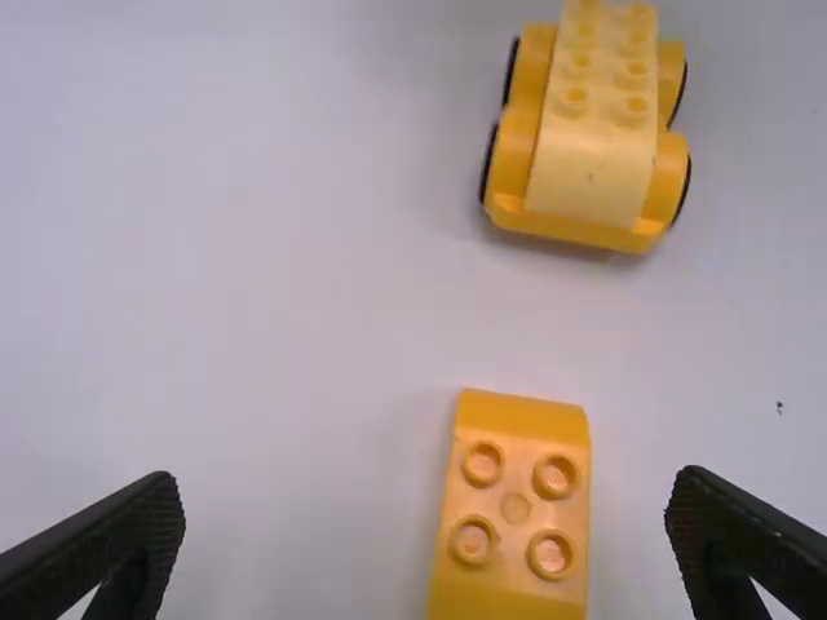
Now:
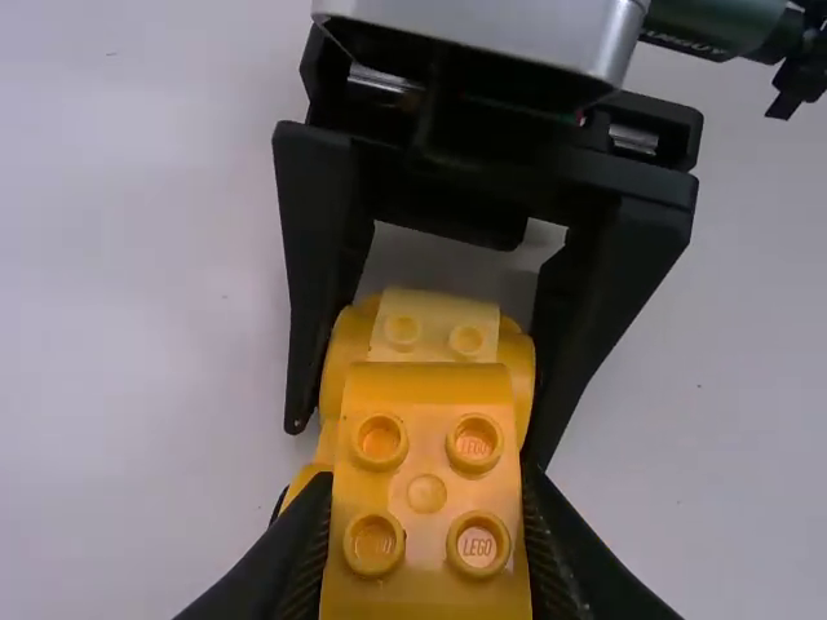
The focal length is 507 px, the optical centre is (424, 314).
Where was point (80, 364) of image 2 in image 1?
[311, 96]
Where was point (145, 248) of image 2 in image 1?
[343, 28]
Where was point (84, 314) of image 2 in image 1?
[306, 67]
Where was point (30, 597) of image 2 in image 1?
[309, 217]
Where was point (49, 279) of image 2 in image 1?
[275, 47]
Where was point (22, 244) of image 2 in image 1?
[250, 27]
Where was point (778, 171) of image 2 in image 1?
out of view
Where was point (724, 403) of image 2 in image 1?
out of view
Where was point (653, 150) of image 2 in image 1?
out of view
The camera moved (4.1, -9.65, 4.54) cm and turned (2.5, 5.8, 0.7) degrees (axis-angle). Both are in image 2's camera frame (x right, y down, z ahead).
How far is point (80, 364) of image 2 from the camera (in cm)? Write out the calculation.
Same point in image 1: (311, 96)
Lens distortion: small
Corrected for the turn = (311, 96) rotated by (-2.5, -5.8, -0.7) degrees = (256, 118)
Shift in y = 118 - 364 = -246 px
Pixels from centre = 118 - 314 = -196 px
Depth = (focal length × move down - pixels from centre × move ahead) / shift = (507 × (-9.65) - (-196) × 4.54) / (-246) = (-4892.55 - (-889.84)) / (-246) = -4002.71 / (-246) = 16.3 cm
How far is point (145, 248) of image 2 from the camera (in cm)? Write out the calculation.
Same point in image 1: (343, 28)
Lens distortion: small
Corrected for the turn = (343, 28) rotated by (-2.5, -5.8, -0.7) degrees = (288, 52)
Shift in y = 52 - 248 = -196 px
Pixels from centre = 52 - 314 = -262 px
Depth = (focal length × move down - pixels from centre × move ahead) / shift = (507 × (-9.65) - (-262) × 4.54) / (-196) = (-4892.55 - (-1189.48)) / (-196) = -3703.07 / (-196) = 18.9 cm
